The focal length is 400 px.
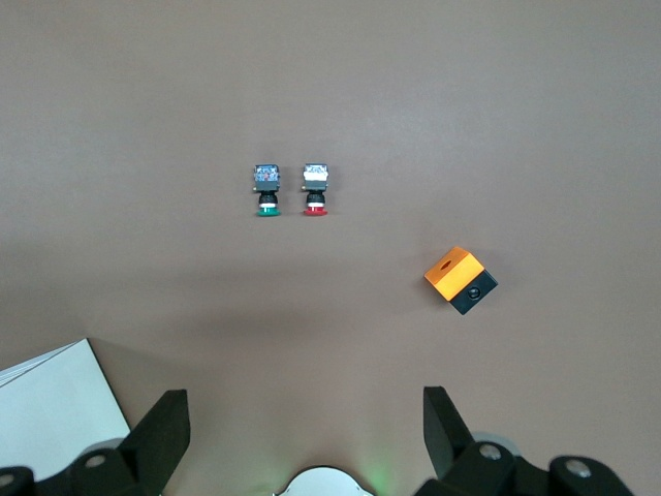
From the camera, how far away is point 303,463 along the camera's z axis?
0.72 metres

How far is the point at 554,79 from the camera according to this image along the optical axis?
0.61 m

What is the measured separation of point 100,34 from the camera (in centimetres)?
61.3

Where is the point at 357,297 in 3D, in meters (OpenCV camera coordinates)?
(0.042, 0.079, 0.670)

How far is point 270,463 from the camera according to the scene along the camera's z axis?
0.72m

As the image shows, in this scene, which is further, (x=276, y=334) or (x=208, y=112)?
(x=276, y=334)

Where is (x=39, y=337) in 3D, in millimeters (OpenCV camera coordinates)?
(-513, 153, 692)

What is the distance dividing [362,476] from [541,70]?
0.75 meters

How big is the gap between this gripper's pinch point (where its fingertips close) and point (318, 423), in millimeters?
600

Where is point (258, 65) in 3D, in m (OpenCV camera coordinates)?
(-0.115, -0.285, 0.615)

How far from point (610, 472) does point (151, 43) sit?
72.7 centimetres

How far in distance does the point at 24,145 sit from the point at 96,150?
11.8 cm

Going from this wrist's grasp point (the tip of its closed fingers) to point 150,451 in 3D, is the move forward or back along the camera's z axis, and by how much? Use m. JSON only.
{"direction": "back", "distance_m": 0.045}

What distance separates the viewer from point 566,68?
60.5cm

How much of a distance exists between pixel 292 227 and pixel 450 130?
0.29 meters

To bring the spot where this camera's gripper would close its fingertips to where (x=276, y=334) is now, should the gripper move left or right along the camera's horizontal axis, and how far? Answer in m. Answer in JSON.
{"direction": "left", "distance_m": 0.086}

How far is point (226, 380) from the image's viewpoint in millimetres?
699

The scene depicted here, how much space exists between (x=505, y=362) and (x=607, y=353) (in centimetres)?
17.4

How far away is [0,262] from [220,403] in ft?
1.46

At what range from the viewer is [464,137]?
2.050 feet

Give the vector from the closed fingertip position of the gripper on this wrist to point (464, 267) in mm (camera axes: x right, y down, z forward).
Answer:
(202, -34, 417)

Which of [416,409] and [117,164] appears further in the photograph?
[416,409]

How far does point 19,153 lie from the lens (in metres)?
0.64

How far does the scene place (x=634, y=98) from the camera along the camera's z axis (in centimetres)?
60.9
